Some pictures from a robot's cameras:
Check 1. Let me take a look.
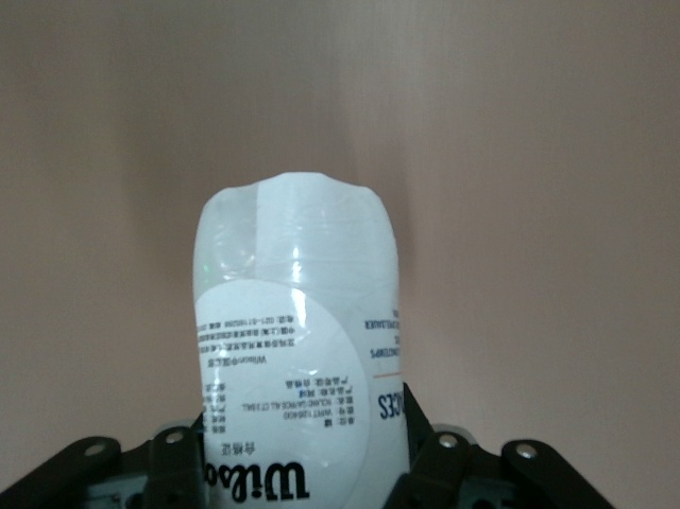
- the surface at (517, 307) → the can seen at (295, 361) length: 15.6 centimetres.
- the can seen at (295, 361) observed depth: 10.0 centimetres.
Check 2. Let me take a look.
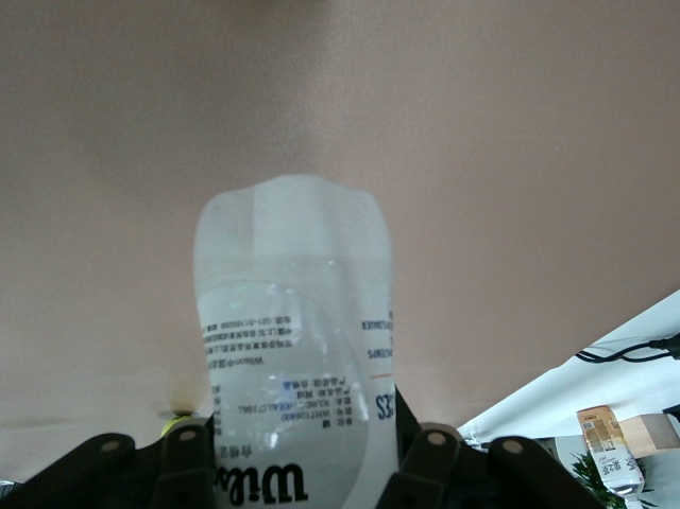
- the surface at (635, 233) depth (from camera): 37.1 centimetres.
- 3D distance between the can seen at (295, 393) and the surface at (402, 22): 18.2 centimetres.
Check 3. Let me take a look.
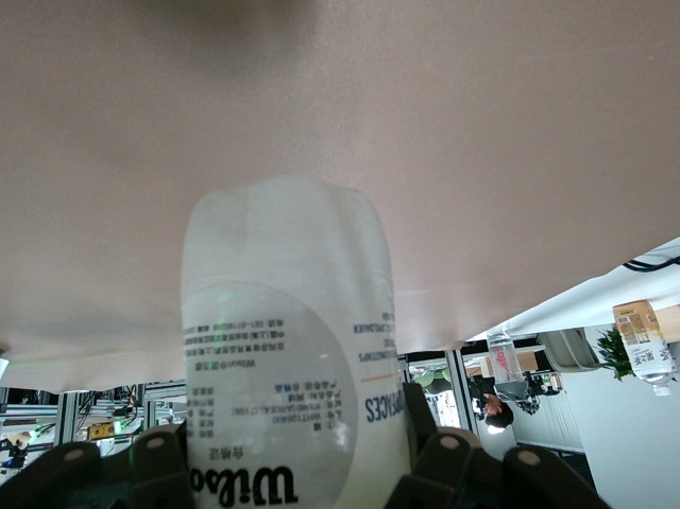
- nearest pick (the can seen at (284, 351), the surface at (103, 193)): The can seen at (284, 351).
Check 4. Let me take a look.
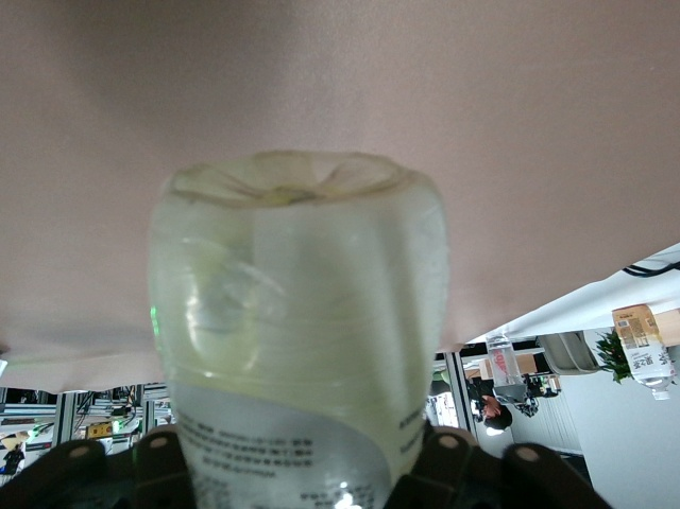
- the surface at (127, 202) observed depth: 26.4 centimetres.
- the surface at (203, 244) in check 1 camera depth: 11.2 centimetres.
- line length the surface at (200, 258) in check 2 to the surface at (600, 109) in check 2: 25.8 centimetres.
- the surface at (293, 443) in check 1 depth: 9.7 centimetres.
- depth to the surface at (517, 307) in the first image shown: 21.6 centimetres.
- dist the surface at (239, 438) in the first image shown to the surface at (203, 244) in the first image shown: 5.1 centimetres.
